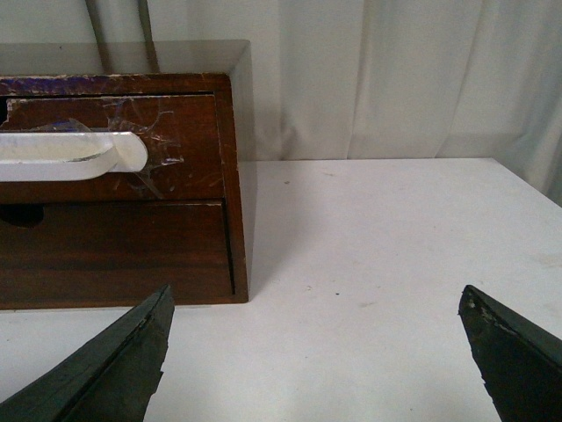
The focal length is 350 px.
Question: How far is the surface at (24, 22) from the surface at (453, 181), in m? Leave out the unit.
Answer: 0.689

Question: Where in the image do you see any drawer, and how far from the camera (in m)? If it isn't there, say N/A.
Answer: (189, 132), 0.249 m

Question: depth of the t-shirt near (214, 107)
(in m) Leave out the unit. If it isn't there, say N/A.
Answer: N/A

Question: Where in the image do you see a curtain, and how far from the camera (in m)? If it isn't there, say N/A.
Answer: (395, 79), 0.553 m

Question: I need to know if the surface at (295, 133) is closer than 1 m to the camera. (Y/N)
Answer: Y.

